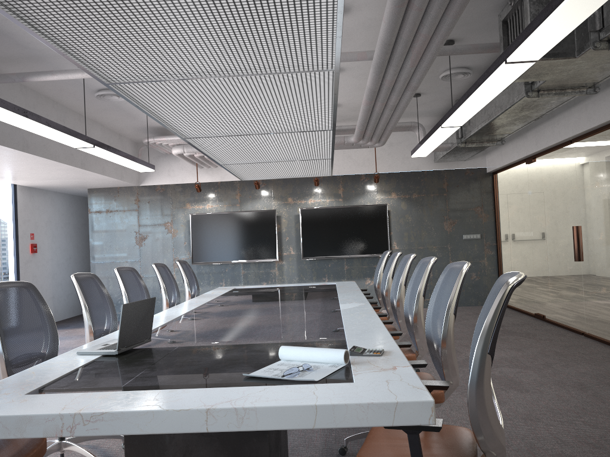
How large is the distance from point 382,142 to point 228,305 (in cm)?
415

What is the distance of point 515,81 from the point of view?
4.53m

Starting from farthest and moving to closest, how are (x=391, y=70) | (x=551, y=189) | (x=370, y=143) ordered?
(x=370, y=143) → (x=551, y=189) → (x=391, y=70)

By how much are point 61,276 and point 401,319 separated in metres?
8.15

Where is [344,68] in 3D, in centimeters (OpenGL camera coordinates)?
(47, 189, -622)

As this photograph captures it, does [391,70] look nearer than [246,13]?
No

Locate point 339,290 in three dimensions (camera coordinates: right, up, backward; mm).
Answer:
(396, -714, -6114)

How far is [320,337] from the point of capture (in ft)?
10.4

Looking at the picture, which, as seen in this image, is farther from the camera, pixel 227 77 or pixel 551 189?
pixel 551 189

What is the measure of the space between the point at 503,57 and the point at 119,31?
2489 mm

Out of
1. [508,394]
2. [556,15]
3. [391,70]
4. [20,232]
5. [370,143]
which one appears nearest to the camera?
[556,15]

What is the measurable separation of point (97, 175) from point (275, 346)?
6465 mm

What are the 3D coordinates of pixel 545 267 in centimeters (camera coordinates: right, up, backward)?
(346, -56, -760)

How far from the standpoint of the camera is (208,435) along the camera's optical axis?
7.39ft

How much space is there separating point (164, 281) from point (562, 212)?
516cm

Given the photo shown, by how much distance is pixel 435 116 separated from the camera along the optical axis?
901 cm

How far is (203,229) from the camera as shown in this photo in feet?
32.2

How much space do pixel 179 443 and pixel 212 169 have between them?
806 centimetres

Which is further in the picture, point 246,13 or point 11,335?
point 11,335

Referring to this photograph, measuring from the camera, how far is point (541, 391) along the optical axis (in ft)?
14.3

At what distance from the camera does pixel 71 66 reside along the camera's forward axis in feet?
18.8

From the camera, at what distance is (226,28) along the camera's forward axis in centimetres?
241

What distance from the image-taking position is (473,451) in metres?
2.14
